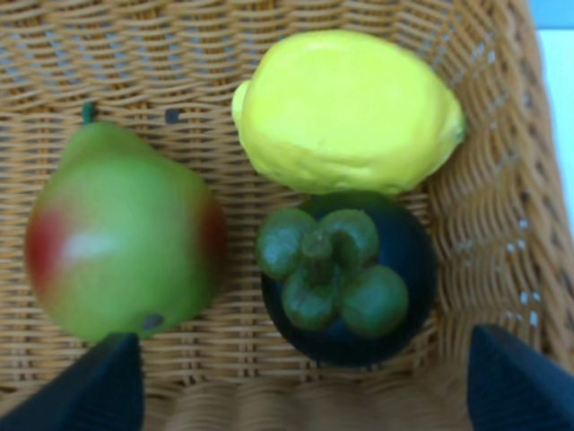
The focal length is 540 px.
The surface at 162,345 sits 243 mm from the camera.
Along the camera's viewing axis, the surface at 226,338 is 243 mm out.
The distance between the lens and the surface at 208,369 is 239 mm.
